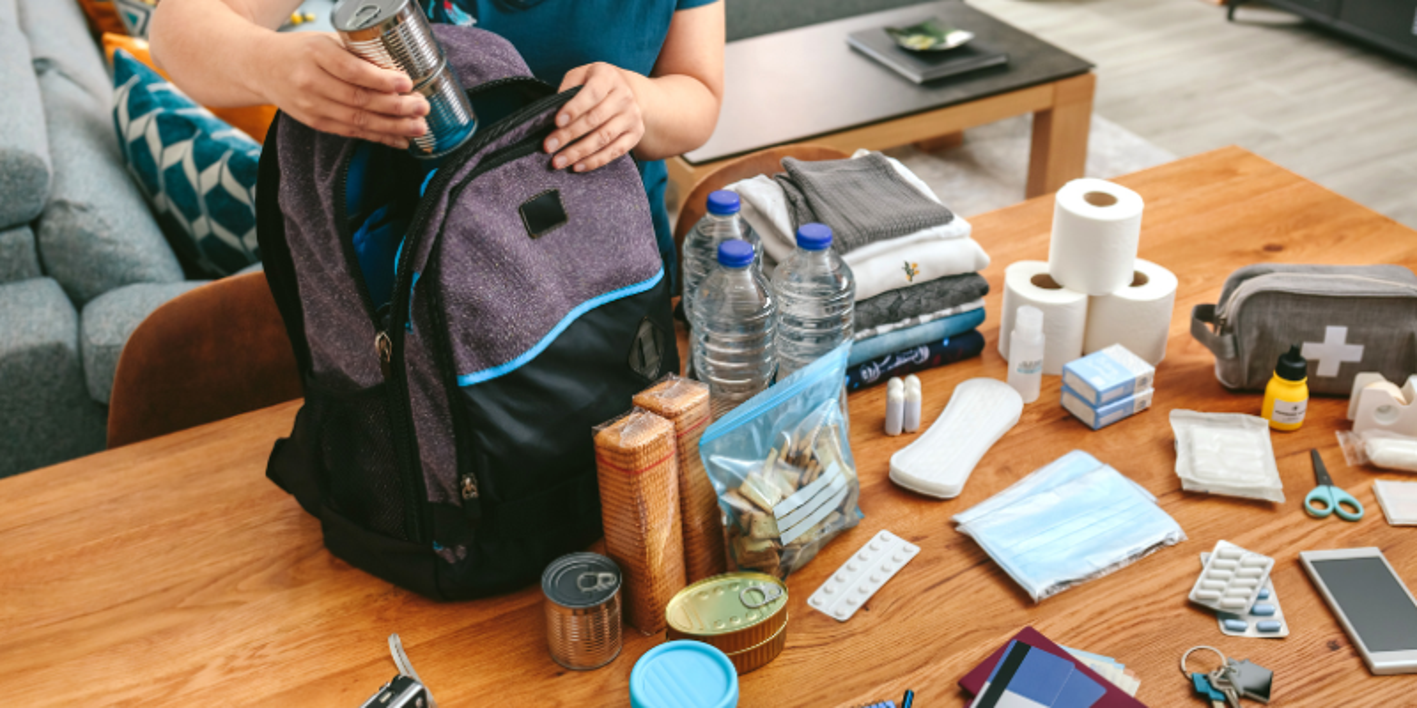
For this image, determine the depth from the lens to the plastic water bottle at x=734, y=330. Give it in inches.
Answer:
46.9 inches
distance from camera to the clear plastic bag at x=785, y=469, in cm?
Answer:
108.8 centimetres
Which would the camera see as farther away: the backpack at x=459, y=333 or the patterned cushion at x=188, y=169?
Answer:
the patterned cushion
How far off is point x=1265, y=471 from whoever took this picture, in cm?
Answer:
117.1 centimetres
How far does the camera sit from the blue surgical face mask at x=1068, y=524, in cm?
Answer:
113.7 centimetres
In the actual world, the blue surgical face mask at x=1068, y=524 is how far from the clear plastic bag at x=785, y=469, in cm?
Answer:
24.0 centimetres
